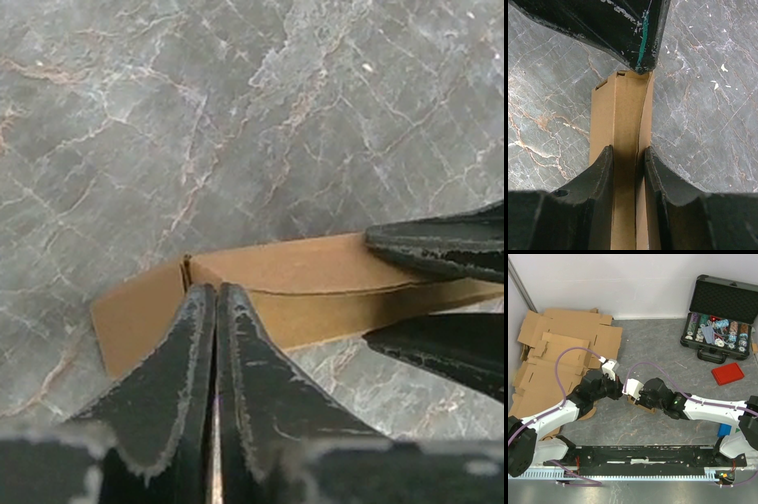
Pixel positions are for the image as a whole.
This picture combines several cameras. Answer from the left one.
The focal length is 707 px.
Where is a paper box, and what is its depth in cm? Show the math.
Pixel: (305, 286)
Opposite edges: (293, 240), (311, 344)
Apparent size = √((311 − 293)² + (344 − 240)²) = 106 px
Real size ≈ 2.6 cm
Depth = focal length × real size ÷ apparent size = 707 × 2.6 ÷ 106 = 17.3 cm
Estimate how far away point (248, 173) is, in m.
0.272
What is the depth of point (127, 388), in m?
0.091
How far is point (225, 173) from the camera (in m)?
0.268
